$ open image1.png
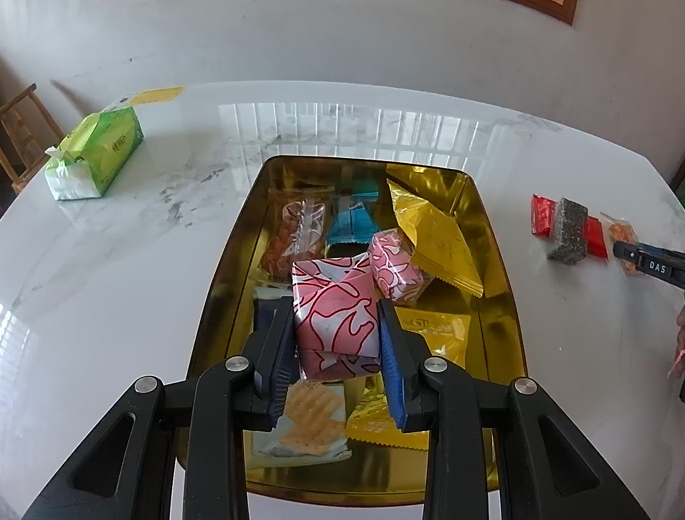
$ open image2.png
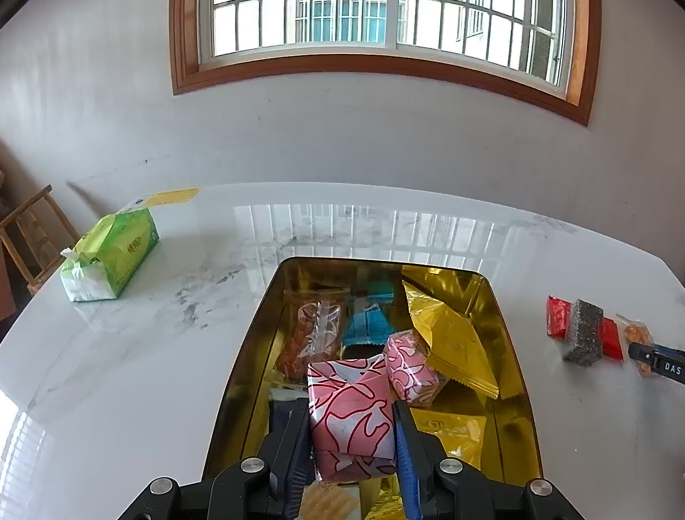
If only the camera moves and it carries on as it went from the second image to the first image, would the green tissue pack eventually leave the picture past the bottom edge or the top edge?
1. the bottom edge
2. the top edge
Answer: 2
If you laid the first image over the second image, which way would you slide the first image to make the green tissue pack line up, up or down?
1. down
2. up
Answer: 1
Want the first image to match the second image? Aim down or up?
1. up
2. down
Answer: 1
